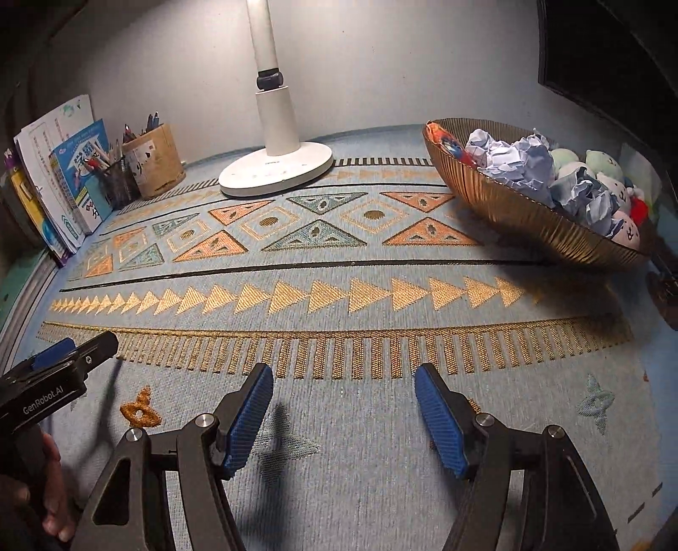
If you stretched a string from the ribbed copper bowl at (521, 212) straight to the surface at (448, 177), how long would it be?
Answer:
6.9cm
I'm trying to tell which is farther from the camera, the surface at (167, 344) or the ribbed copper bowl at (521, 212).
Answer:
the surface at (167, 344)
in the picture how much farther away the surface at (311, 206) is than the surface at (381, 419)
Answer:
13.1cm
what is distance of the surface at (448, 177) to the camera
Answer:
17.4cm
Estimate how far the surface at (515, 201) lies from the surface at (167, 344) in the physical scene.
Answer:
25.1cm
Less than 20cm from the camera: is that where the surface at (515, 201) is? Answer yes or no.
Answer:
yes
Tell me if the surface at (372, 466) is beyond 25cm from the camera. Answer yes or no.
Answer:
no
